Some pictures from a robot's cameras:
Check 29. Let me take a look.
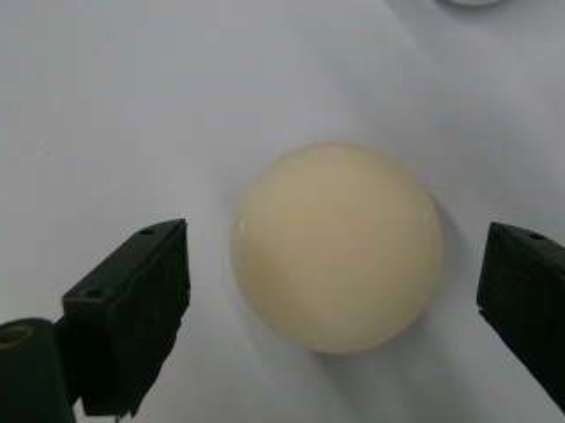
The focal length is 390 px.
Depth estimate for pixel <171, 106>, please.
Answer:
roughly 16.1 centimeters
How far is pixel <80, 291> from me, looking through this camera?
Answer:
roughly 6.5 centimeters
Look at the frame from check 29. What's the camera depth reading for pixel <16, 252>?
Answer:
roughly 16.1 centimeters
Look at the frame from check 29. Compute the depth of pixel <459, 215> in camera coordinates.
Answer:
roughly 14.0 centimeters
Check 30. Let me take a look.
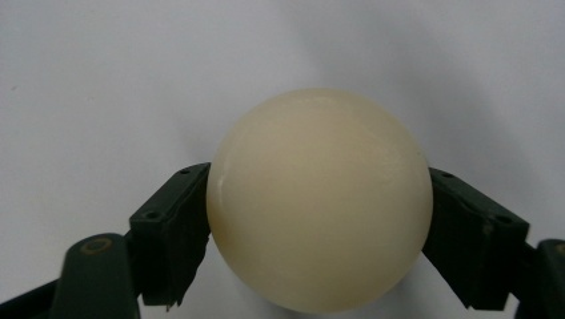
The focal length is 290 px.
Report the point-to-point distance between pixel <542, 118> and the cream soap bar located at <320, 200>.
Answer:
roughly 9.6 centimeters
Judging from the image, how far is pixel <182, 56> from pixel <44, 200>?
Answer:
roughly 8.1 centimeters
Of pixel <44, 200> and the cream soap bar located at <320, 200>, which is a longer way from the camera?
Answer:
pixel <44, 200>
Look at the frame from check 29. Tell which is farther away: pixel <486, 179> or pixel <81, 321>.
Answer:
pixel <486, 179>
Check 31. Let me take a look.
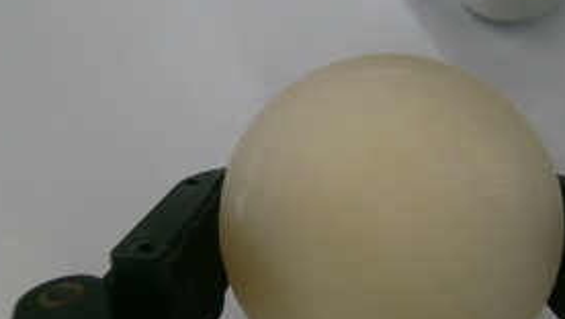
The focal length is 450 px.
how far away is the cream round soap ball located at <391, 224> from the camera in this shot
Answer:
roughly 7.3 centimeters
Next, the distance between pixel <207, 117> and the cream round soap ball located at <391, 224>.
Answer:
roughly 10.6 centimeters
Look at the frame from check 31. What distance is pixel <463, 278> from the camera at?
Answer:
roughly 7.2 centimeters
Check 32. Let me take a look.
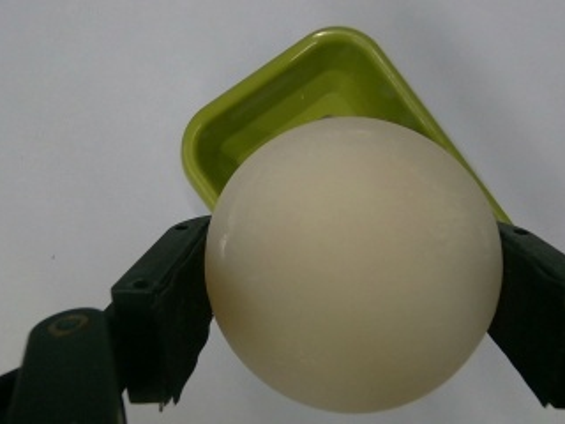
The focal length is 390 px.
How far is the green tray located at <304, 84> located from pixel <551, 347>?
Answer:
roughly 13.7 centimeters
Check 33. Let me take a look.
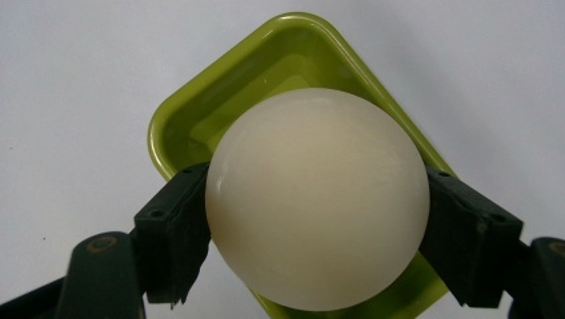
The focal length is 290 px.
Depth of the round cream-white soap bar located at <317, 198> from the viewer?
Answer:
roughly 7.6 centimeters
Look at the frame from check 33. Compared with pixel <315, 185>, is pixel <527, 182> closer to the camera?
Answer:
no
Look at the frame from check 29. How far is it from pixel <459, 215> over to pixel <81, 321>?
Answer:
roughly 12.6 centimeters
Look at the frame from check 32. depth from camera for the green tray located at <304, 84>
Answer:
roughly 16.9 centimeters
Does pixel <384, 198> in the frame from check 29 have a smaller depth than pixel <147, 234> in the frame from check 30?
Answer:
no
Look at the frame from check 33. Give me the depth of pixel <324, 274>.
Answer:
roughly 7.8 centimeters
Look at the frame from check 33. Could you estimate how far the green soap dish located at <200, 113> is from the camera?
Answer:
roughly 12.9 centimeters
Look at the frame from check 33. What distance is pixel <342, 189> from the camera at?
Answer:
roughly 7.6 centimeters
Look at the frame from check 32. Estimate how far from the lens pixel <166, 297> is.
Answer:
roughly 6.9 centimeters
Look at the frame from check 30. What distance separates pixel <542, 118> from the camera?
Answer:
roughly 10.7 centimeters
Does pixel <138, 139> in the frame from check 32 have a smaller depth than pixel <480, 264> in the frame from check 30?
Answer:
no
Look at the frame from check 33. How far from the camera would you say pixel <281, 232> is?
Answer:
roughly 7.8 centimeters
